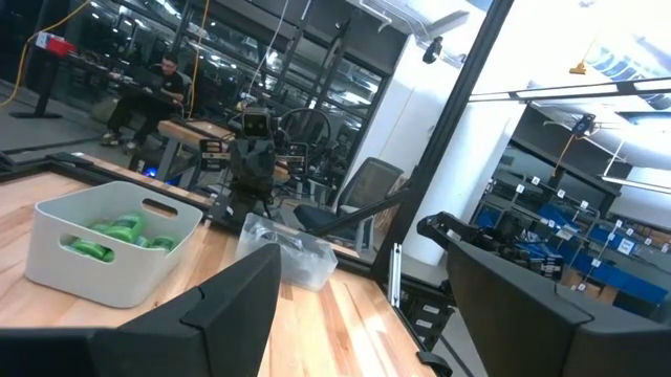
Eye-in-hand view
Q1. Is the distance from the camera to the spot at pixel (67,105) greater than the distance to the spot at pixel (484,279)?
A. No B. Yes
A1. B.

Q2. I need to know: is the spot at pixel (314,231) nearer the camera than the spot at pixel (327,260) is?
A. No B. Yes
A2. A.

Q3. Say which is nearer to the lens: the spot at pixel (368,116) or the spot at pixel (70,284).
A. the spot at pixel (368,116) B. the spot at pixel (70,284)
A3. B.

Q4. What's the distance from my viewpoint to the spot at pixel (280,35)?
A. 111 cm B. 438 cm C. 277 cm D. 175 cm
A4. B.

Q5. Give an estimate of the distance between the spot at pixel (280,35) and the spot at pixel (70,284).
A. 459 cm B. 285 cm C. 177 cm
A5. A.

